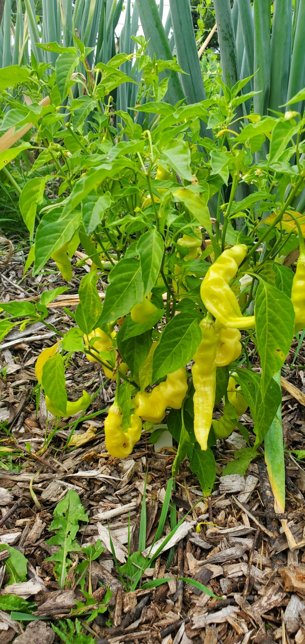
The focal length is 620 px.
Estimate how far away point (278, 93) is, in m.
0.796
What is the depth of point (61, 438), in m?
0.732
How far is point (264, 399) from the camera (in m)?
0.531
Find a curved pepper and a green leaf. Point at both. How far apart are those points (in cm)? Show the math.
Curved pepper: at (204, 381), depth ≈ 53.6 cm
Green leaf: at (272, 330), depth ≈ 45.3 cm
Difference across the image ≈ 6.3 cm
Depth difference = 53.6 - 45.3 = 8.3 cm
Straight-line distance = sqrt(difference across the image^2 + depth difference^2) = sqrt(6.3^2 + 8.3^2) = 10.4 cm
